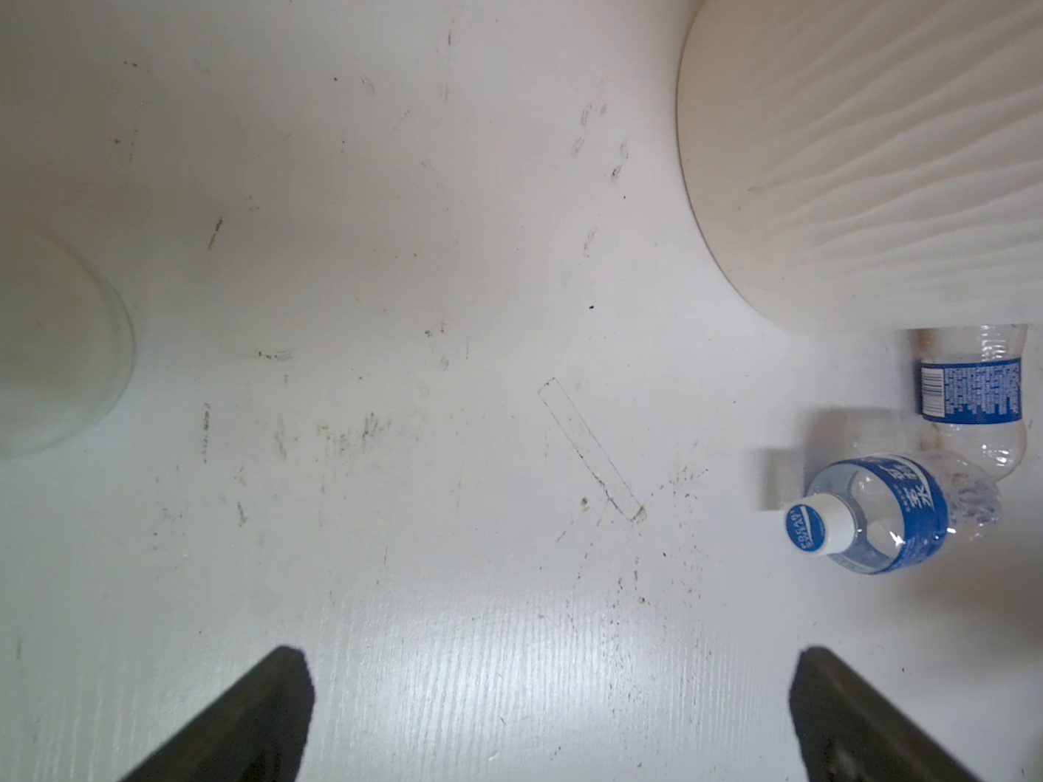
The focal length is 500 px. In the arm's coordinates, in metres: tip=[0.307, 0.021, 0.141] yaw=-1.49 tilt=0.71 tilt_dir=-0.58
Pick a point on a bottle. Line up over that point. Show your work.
Bottle: pixel (882, 510)
Spot straight below the gripper: (410, 543)
Error right in the picture ≈ 0.250 m
Error up in the picture ≈ 0.002 m
Picture right, in the arm's axes = (cos(yaw), sin(yaw)) = (cos(-1.49), sin(-1.49)) = (0.081, -0.997)
Picture up, in the arm's axes = (-sin(yaw), cos(yaw)) = (0.997, 0.081)
Move = error right × picture right + error up × picture up = 0.250 × (0.081, -0.997) + 0.002 × (0.997, 0.081) = (0.022, -0.249) m
Goal = tip + move = (0.307, 0.021) + (0.022, -0.249) = (0.329, -0.228) m
Distance to move = √(0.022² + (-0.249)²) = 0.250 m
Already lined up (within 0.02 m)? 0.250 ≥ 0.02, so no
